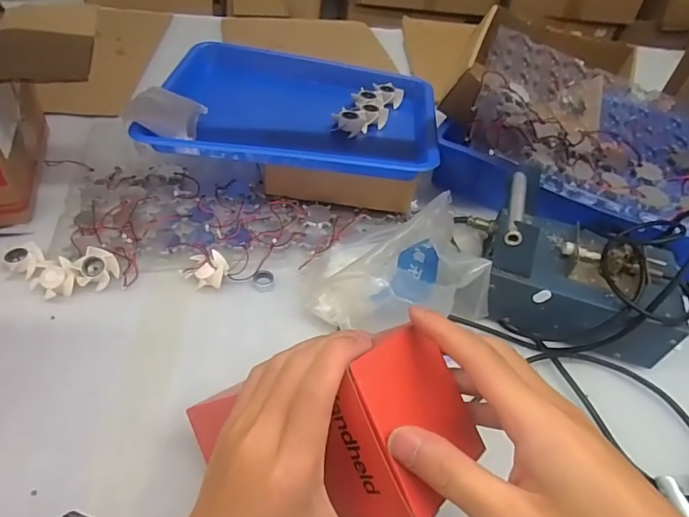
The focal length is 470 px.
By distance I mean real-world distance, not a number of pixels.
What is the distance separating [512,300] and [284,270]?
241 mm

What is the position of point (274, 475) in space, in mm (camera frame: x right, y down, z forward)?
(-32, 98, 210)

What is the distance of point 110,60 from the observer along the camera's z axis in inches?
32.79

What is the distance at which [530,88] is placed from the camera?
2.039 ft

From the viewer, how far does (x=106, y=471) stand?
368 mm

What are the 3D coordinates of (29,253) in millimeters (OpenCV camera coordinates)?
(-341, -6, 485)

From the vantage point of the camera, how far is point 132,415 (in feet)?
1.295

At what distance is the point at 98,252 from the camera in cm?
47.9

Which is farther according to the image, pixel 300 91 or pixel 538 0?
pixel 538 0

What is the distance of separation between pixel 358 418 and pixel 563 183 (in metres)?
0.414

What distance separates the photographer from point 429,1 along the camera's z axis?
180.1 centimetres

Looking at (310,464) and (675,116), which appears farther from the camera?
(675,116)

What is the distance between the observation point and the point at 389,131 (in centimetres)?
59.5

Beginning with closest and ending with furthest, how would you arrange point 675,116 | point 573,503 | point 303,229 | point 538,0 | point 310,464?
point 573,503 → point 310,464 → point 303,229 → point 675,116 → point 538,0

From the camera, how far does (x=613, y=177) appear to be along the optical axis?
53.7 cm

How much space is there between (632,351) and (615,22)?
1.824 meters

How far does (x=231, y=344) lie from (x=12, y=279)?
0.244 m

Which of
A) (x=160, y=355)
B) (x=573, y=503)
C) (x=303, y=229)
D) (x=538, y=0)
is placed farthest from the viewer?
(x=538, y=0)

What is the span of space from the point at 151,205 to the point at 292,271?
0.201m

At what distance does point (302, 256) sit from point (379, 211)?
4.73 inches

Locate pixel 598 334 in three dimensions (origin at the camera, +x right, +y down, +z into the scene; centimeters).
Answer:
(24.7, 7.4, 47.7)

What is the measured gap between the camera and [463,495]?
0.683 ft
